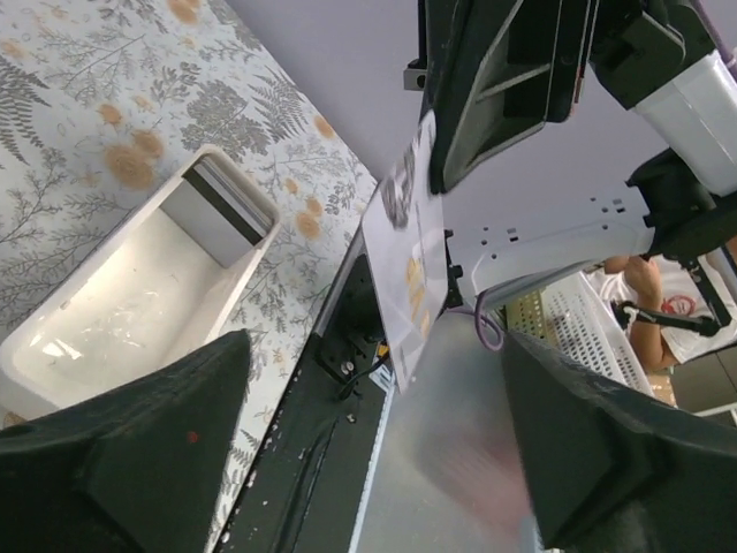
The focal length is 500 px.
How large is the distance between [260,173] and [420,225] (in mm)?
465

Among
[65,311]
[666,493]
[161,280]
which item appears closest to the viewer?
[666,493]

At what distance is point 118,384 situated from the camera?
35.4 centimetres

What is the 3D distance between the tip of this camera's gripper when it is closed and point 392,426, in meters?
0.446

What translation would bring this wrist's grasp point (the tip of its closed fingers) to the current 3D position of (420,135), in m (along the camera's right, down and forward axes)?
(0.013, -0.063, 0.002)

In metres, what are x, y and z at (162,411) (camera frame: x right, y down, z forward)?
(-0.037, 0.024, 0.090)

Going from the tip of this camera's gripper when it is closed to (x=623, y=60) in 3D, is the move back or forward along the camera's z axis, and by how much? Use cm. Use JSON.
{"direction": "forward", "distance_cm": 12.1}

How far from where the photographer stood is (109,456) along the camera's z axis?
73mm

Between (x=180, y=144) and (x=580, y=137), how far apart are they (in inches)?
21.79

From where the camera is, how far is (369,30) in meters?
0.706

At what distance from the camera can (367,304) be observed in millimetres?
566

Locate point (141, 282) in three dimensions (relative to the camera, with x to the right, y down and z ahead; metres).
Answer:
(-0.184, 0.005, 0.406)

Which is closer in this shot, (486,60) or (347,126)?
(486,60)

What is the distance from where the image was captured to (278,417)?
1.482ft

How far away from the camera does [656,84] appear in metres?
0.283

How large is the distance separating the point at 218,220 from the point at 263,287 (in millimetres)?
88

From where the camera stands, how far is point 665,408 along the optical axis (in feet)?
0.282

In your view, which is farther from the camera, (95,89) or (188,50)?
(188,50)

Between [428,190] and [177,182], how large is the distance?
293 mm

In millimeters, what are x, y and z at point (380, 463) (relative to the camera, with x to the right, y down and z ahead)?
(13, 200, 526)

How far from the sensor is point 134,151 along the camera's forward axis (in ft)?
1.513

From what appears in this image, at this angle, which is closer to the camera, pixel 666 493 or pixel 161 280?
pixel 666 493

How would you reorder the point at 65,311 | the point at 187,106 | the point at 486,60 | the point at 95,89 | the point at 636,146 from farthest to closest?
the point at 636,146 → the point at 187,106 → the point at 95,89 → the point at 65,311 → the point at 486,60

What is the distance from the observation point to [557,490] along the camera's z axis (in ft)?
0.331

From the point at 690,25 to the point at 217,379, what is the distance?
307mm

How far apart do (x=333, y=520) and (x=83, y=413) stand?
16.09 inches

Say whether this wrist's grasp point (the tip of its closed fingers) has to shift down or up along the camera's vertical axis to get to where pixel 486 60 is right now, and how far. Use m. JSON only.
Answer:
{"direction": "up", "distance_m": 0.092}
